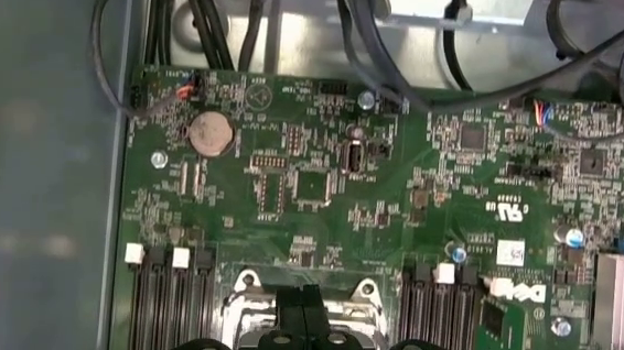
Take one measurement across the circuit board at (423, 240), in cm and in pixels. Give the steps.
Physical span ≈ 22.5 cm
Edges: (121, 219), (597, 253)
Span in pixels = sqrt((597 - 121)^2 + (253 - 219)^2) = 477 px
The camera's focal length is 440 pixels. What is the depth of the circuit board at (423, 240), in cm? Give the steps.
Depth = focal length * physical span / span in pixels = 440 * 22.5 / 477 = 20.8 cm
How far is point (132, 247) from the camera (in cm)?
18.6
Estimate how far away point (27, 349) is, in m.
0.135
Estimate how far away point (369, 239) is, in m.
0.205
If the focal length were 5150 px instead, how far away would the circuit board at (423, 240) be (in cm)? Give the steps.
Depth = focal length * physical span / span in pixels = 5150 * 22.5 / 477 = 242.9 cm
